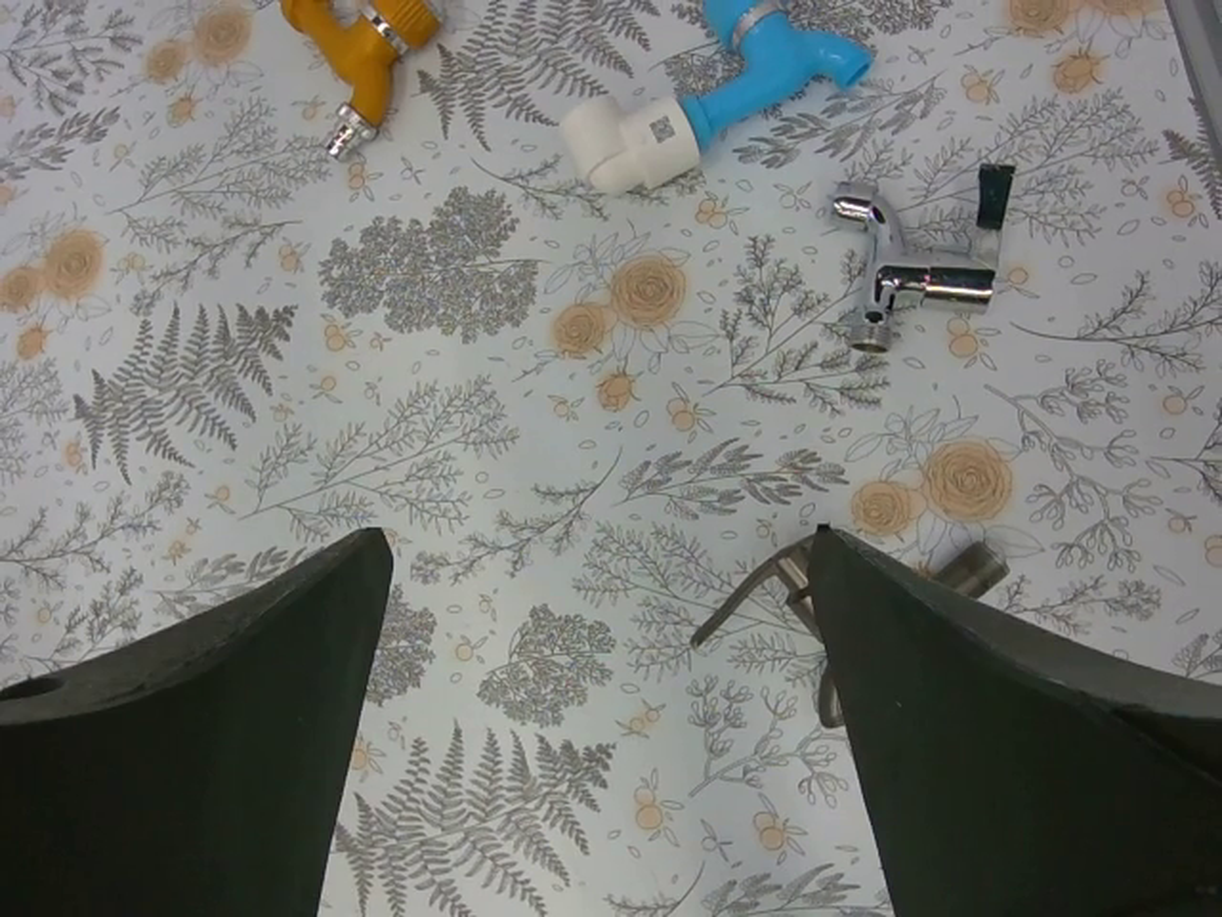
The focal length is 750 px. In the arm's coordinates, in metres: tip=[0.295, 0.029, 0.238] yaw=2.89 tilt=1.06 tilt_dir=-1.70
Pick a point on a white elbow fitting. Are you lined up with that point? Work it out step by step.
White elbow fitting: pixel (629, 140)
Going straight down, the gripper lands at: (693, 571)
Gap right in the image ≈ -0.022 m
Gap up in the image ≈ 0.207 m
Image right, in the arm's axes = (cos(yaw), sin(yaw)) = (cos(2.89), sin(2.89)) = (-0.969, 0.249)
Image up, in the arm's axes = (-sin(yaw), cos(yaw)) = (-0.249, -0.969)
Move = gap right × image right + gap up × image up = -0.022 × (-0.969, 0.249) + 0.207 × (-0.249, -0.969) = (-0.030, -0.206) m
Target = tip + move = (0.295, 0.029) + (-0.030, -0.206) = (0.265, -0.177) m
Distance to move = √((-0.030)² + (-0.206)²) = 0.208 m
Lined up (within 0.02 m)? 0.208 ≥ 0.02, so no
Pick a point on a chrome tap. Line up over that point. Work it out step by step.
Chrome tap: pixel (915, 268)
Going straight down, the gripper lands at: (693, 571)
Gap right in the image ≈ 0.108 m
Gap up in the image ≈ 0.136 m
Image right, in the arm's axes = (cos(yaw), sin(yaw)) = (cos(2.89), sin(2.89)) = (-0.969, 0.249)
Image up, in the arm's axes = (-sin(yaw), cos(yaw)) = (-0.249, -0.969)
Move = gap right × image right + gap up × image up = 0.108 × (-0.969, 0.249) + 0.136 × (-0.249, -0.969) = (-0.139, -0.105) m
Target = tip + move = (0.295, 0.029) + (-0.139, -0.105) = (0.156, -0.076) m
Distance to move = √((-0.139)² + (-0.105)²) = 0.174 m
Lined up before moving (within 0.02 m)? 0.174 ≥ 0.02, so no
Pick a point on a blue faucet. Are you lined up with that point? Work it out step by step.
Blue faucet: pixel (774, 65)
Going straight down, the gripper lands at: (693, 571)
Gap right in the image ≈ 0.049 m
Gap up in the image ≈ 0.245 m
Image right, in the arm's axes = (cos(yaw), sin(yaw)) = (cos(2.89), sin(2.89)) = (-0.969, 0.249)
Image up, in the arm's axes = (-sin(yaw), cos(yaw)) = (-0.249, -0.969)
Move = gap right × image right + gap up × image up = 0.049 × (-0.969, 0.249) + 0.245 × (-0.249, -0.969) = (-0.108, -0.225) m
Target = tip + move = (0.295, 0.029) + (-0.108, -0.225) = (0.187, -0.196) m
Distance to move = √((-0.108)² + (-0.225)²) = 0.250 m
Lined up (within 0.02 m)? 0.250 ≥ 0.02, so no
